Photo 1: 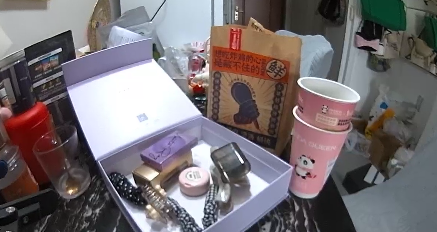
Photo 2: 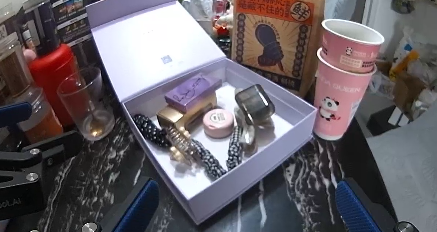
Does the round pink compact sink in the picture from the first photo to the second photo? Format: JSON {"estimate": "no"}
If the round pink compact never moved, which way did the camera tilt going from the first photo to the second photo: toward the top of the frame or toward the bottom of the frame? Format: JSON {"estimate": "toward the bottom of the frame"}
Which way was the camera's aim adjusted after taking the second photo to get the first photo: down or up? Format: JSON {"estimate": "up"}
